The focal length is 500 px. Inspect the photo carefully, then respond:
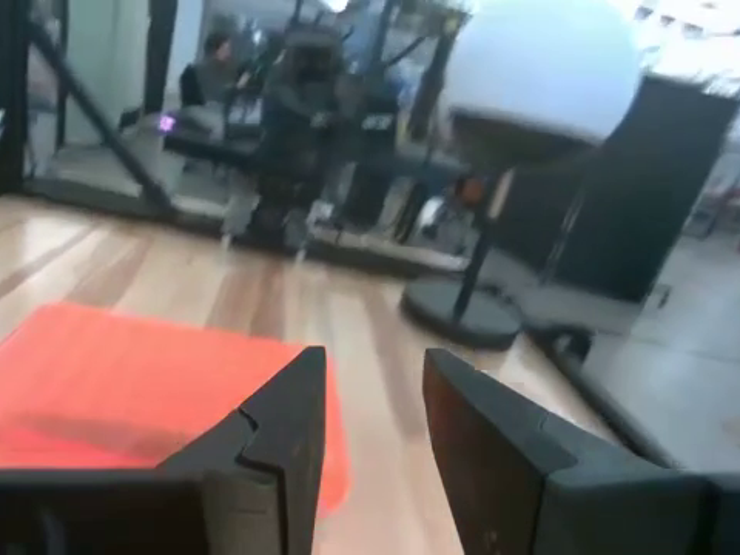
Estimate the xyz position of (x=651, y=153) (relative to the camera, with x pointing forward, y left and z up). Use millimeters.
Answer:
(3709, -1971, 874)

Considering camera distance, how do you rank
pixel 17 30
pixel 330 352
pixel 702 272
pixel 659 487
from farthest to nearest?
1. pixel 702 272
2. pixel 17 30
3. pixel 330 352
4. pixel 659 487

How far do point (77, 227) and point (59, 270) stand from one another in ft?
0.446

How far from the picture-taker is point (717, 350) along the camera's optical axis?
376.0cm

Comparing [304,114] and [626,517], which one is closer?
[626,517]

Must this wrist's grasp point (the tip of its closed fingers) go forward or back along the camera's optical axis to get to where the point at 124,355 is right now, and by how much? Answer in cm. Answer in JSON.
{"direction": "forward", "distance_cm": 17.6}

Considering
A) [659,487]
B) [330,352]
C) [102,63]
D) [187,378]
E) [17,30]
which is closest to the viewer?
[659,487]

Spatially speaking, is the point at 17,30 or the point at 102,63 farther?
the point at 102,63

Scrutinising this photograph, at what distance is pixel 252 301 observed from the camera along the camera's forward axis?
54.8 centimetres

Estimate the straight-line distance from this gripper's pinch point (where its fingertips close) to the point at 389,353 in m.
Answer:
0.423

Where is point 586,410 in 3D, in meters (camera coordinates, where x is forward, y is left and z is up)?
(0.534, -0.221, -0.137)

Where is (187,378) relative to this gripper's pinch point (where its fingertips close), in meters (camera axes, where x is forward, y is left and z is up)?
(0.176, 0.108, -0.040)

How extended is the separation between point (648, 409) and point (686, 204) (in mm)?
1875

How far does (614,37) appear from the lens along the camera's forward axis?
1.657 ft

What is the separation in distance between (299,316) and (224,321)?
9.0 cm

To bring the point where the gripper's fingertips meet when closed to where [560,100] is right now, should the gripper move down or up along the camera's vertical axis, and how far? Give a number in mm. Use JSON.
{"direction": "up", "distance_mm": 194}

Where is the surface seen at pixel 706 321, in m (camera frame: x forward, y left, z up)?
(4.359, -2.761, -0.365)

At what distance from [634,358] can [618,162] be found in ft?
4.634

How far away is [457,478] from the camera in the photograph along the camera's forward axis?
0.284 feet

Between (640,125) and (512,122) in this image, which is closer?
(512,122)

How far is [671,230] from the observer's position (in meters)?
3.876

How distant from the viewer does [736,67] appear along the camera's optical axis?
402.9cm

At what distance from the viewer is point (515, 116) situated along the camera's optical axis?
0.523 meters

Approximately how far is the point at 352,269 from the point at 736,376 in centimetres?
362.9

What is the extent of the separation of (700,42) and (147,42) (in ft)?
13.943

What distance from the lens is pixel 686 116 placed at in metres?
3.651

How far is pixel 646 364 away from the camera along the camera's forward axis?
10.561ft
